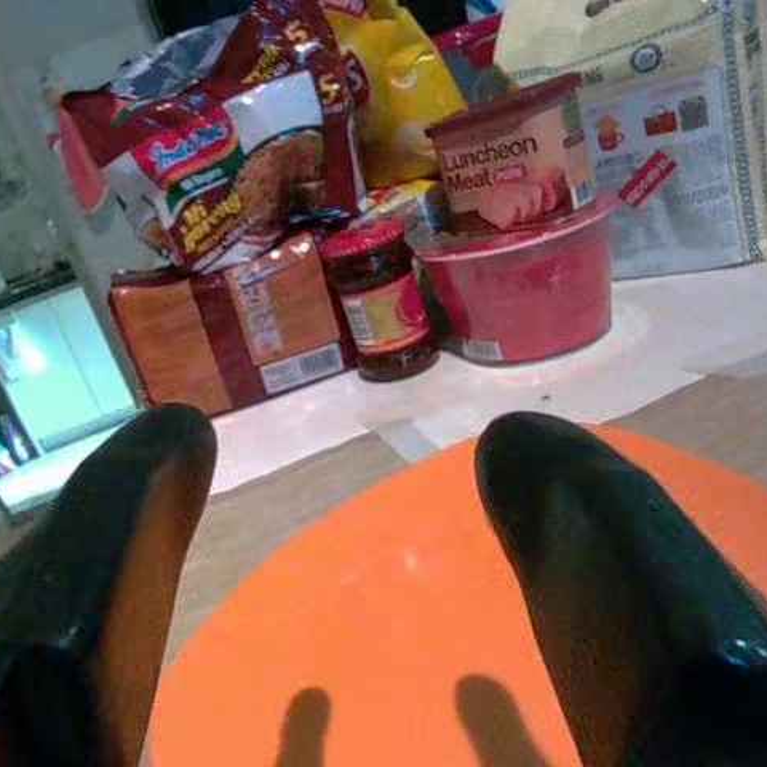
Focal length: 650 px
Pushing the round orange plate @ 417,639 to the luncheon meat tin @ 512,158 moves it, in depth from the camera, farther
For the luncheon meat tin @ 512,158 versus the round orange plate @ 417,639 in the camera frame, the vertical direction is up.
